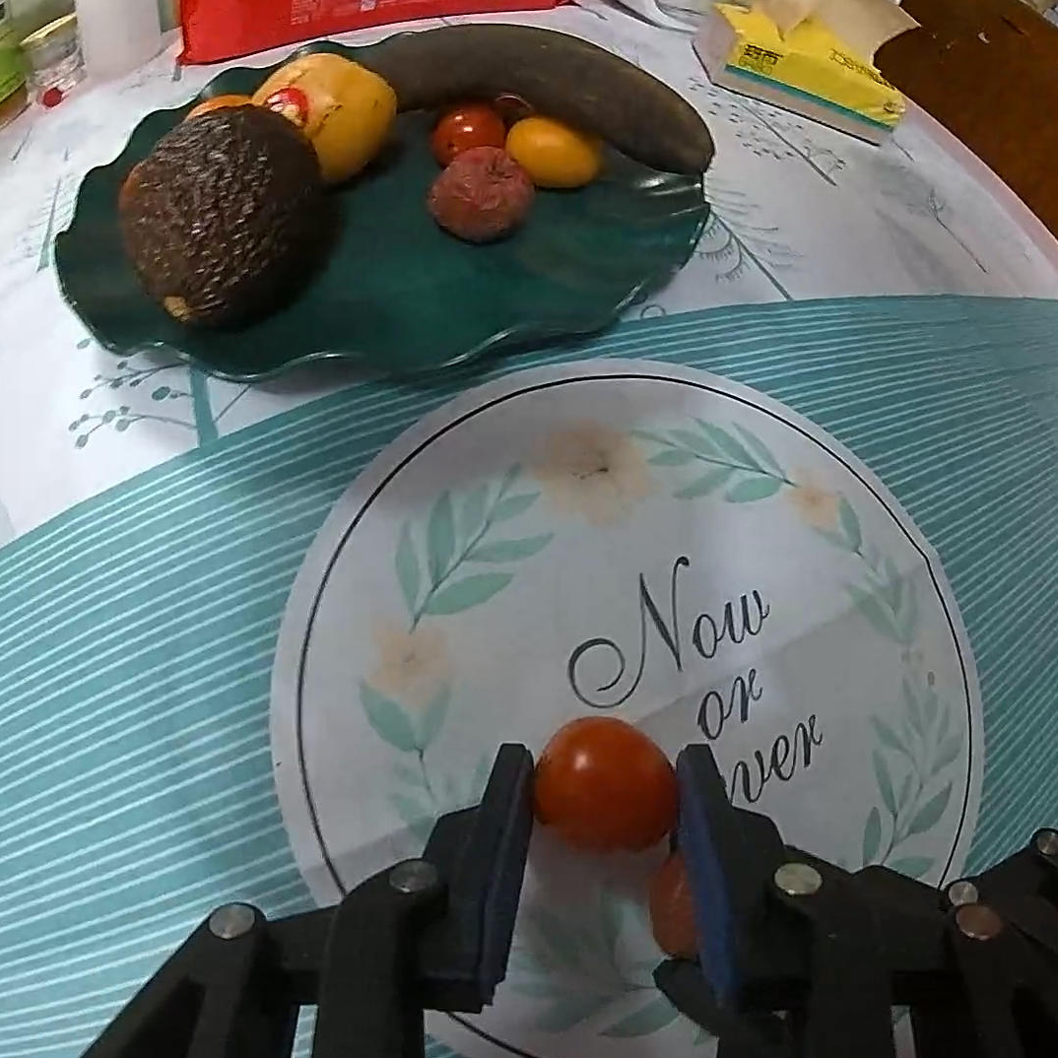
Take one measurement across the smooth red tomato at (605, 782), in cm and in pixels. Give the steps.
Real span: about 2.7 cm
Edges: (605, 717), (605, 850)
Apparent span = 850 - 717 = 133 px
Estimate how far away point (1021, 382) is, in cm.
24.4
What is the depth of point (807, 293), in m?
0.21
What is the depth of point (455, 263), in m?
0.17
